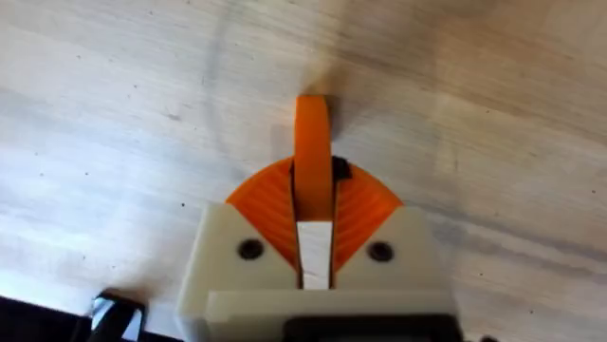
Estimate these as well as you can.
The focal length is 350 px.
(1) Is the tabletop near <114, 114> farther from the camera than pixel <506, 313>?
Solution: No.
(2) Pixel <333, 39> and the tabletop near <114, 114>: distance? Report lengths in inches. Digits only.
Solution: 6.4
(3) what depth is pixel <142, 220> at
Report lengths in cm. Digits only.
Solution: 28.8
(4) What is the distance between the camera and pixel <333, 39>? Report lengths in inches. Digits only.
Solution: 8.6
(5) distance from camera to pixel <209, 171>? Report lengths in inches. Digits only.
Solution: 10.4
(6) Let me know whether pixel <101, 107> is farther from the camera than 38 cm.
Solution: No.
